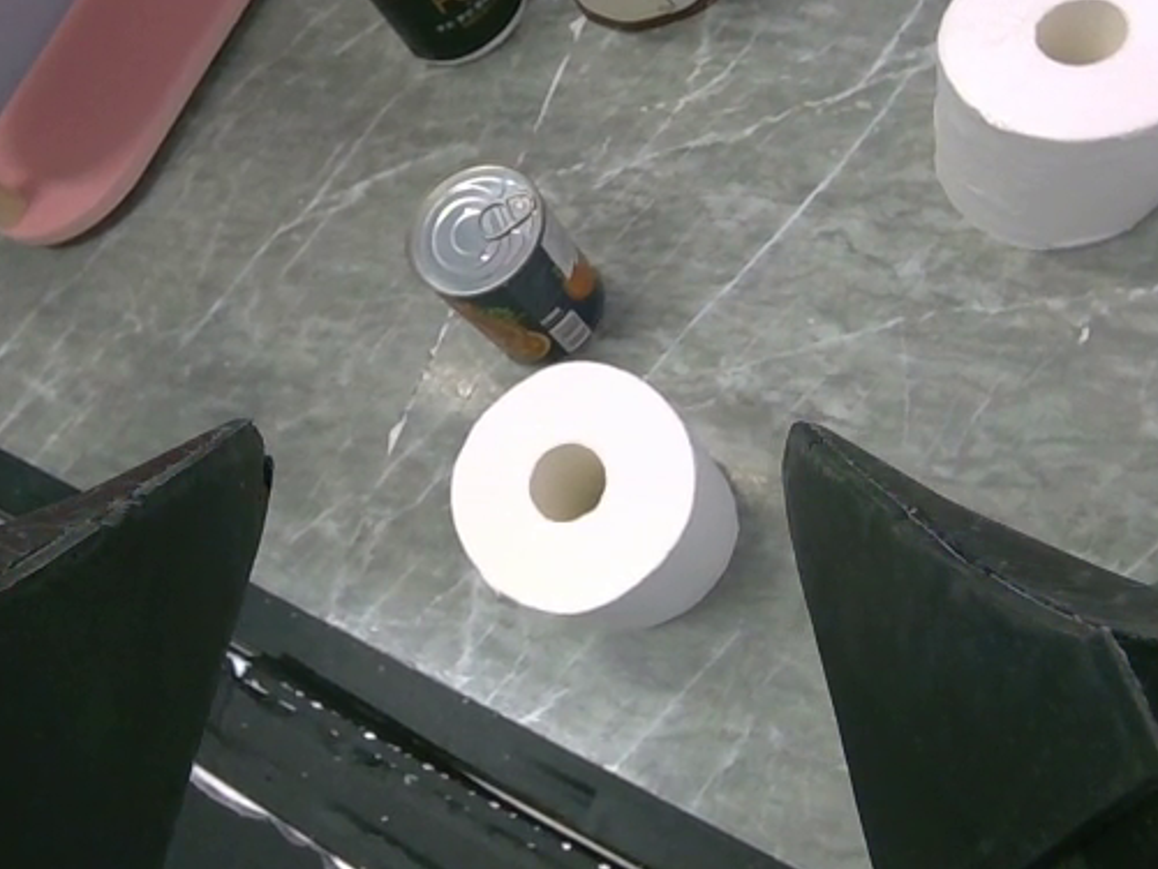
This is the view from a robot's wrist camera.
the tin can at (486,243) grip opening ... 7 cm
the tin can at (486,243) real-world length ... 12 cm
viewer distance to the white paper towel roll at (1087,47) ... 40 cm
